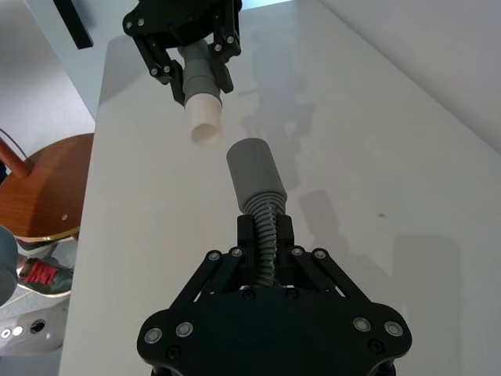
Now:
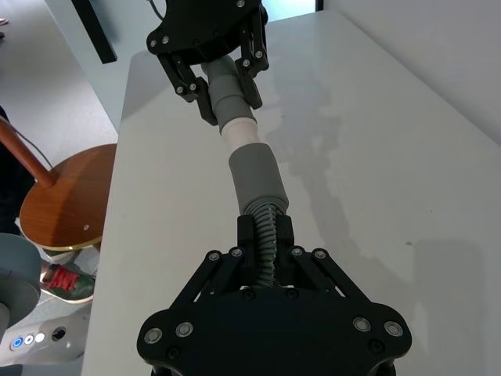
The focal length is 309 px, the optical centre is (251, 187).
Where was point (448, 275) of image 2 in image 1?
[417, 243]
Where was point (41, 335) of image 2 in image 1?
[19, 328]
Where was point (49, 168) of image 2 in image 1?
[24, 159]
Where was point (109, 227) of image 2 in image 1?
[89, 208]
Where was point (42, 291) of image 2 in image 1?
[19, 285]
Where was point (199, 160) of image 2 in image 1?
[179, 143]
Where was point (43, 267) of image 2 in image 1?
[19, 262]
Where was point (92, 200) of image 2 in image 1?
[70, 189]
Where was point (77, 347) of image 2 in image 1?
[57, 337]
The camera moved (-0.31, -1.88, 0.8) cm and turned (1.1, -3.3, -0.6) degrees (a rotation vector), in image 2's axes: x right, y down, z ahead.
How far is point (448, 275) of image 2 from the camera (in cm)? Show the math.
Same point in image 1: (417, 243)
Lens distortion: small
With the camera's turn undone = (417, 243) rotated by (-1.1, 3.3, 0.6) degrees = (441, 253)
Shift in y = 253 - 275 = -22 px
Pixels from centre = 253 - 187 = 66 px
Depth = (focal length * move down - pixels from centre * move ahead) / shift = (309 * (-1.88) - 66 * 0.8) / (-22) = (-580.92 - 52.8) / (-22) = -633.72 / (-22) = 28.8 cm
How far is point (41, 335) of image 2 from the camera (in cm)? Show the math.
Same point in image 1: (19, 328)
Lens distortion: small
With the camera's turn undone = (19, 328) rotated by (-1.1, 3.3, 0.6) degrees = (42, 327)
Shift in y = 327 - 335 = -8 px, too small to triangulate
Depth ~ 87.4 cm
